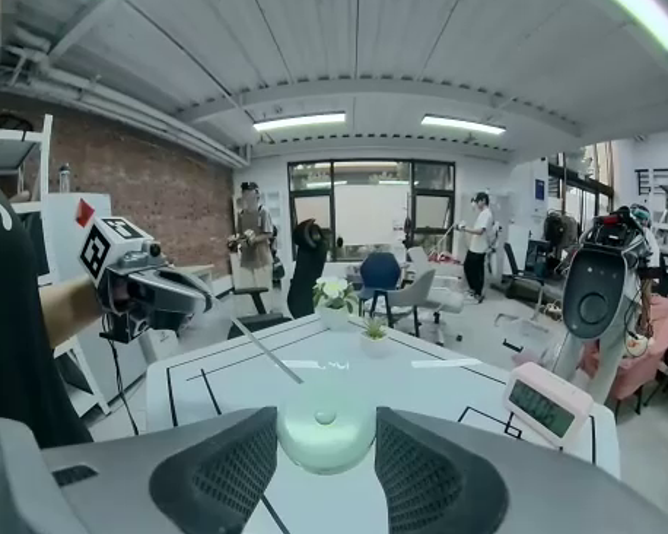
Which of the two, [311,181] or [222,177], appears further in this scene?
[311,181]

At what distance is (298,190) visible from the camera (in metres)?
4.725

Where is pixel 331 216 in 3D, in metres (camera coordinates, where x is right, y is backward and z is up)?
(-0.044, -4.789, 1.095)

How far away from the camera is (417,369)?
40.8 centimetres

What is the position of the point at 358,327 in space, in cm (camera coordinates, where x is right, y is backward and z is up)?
(7.1, -62.2, -17.5)

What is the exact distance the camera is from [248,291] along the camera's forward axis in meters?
1.467

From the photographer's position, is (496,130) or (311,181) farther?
(311,181)

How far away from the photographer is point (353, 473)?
198 mm

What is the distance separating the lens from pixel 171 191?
2.612 metres

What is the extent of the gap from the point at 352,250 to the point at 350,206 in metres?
0.941

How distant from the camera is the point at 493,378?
0.351m

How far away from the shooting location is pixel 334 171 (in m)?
4.590

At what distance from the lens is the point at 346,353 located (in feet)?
1.582

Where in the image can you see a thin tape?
[267, 352]

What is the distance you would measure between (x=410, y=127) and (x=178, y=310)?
14.952 feet

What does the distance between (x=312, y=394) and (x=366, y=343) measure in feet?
1.253

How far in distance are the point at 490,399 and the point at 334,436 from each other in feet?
1.243

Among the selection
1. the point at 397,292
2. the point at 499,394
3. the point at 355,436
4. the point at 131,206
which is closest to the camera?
the point at 355,436
